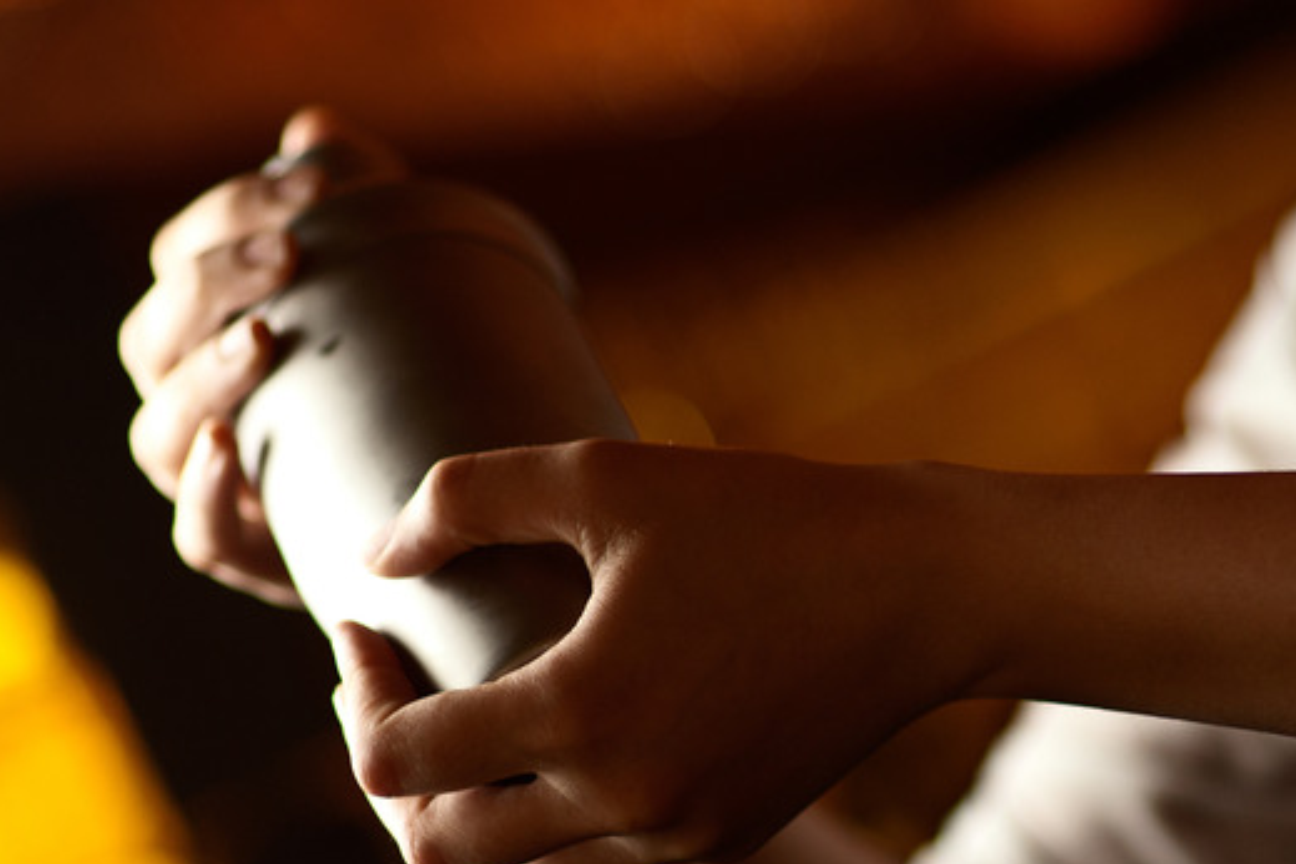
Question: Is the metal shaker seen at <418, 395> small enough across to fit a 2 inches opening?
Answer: nope

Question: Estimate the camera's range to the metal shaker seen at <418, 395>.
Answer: 21 inches

